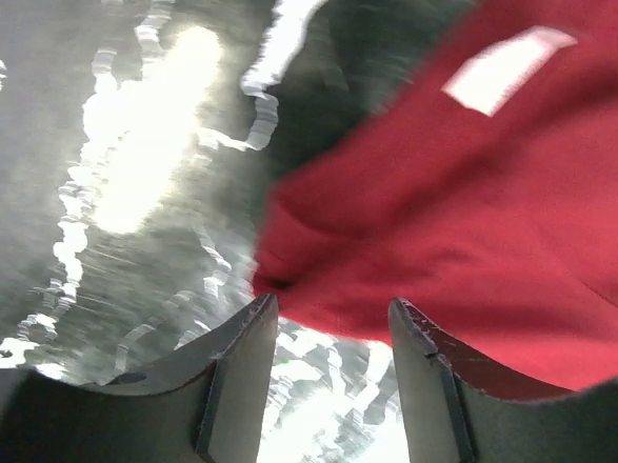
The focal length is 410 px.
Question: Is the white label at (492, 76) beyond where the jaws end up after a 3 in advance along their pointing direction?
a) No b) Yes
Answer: a) No

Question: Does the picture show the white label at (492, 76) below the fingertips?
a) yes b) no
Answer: b) no

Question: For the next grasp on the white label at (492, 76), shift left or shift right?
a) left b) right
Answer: b) right

